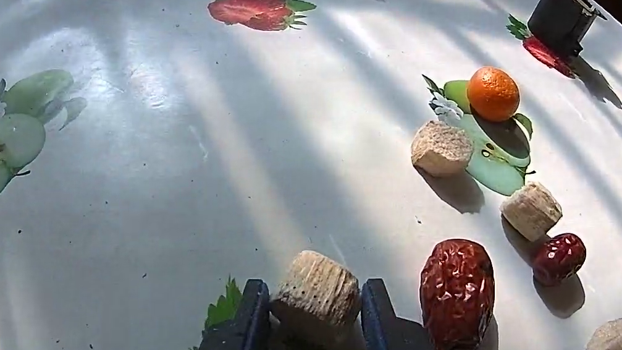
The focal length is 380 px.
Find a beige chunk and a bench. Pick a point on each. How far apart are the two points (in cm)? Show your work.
Beige chunk: pixel (317, 303), depth ≈ 10.9 cm
Bench: pixel (169, 157), depth ≈ 15.7 cm
Gap across the image ≈ 8.0 cm
Depth gap = 15.7 - 10.9 = 4.8 cm
Total distance = √(gap across the image² + depth gap²) = √(8.0² + 4.8²) = 9.3 cm
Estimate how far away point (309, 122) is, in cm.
18.2
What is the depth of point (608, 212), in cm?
18.8
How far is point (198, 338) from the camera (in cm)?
11.8
